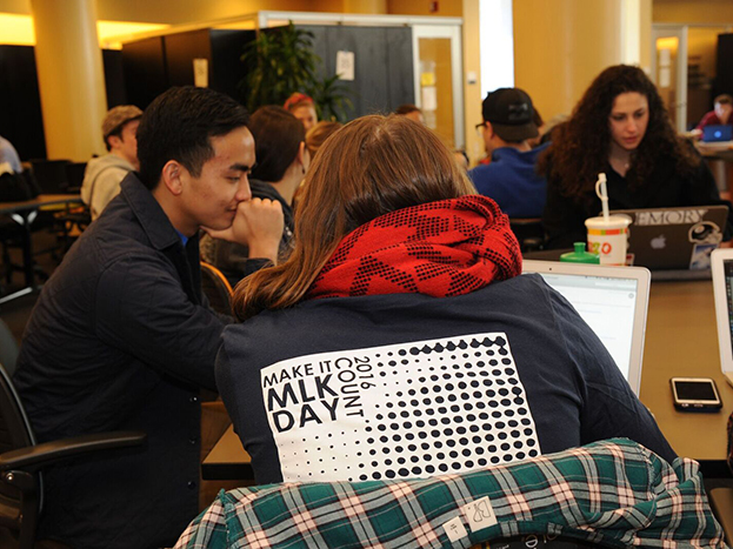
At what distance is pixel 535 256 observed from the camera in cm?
220

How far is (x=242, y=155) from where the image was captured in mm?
1909

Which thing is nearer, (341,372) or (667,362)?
(341,372)

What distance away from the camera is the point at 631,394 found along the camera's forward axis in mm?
1043

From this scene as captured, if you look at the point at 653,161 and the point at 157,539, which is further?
the point at 653,161

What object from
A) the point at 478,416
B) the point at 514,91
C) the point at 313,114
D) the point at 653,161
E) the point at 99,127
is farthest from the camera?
the point at 99,127

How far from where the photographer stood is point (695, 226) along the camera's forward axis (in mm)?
2170

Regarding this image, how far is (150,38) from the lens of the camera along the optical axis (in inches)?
390

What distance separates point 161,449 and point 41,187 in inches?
284

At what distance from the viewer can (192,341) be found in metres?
1.61

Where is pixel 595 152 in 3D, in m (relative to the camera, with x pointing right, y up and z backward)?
(0.85, 0.45, -2.87)

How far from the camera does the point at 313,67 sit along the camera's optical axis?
26.5ft

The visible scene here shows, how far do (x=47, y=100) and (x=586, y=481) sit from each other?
1025cm

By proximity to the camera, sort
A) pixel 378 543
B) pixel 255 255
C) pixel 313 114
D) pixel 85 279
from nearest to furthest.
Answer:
pixel 378 543 → pixel 85 279 → pixel 255 255 → pixel 313 114

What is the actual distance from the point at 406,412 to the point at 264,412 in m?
0.17

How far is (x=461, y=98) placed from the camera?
10220 millimetres

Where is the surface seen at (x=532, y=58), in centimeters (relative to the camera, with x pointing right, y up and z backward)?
(107, 140, -504)

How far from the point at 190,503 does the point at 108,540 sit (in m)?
0.18

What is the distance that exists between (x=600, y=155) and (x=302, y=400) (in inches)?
89.0

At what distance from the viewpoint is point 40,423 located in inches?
66.2

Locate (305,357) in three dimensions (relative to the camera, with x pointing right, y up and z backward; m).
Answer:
(-0.07, -0.10, -0.92)

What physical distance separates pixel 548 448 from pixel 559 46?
4421 mm
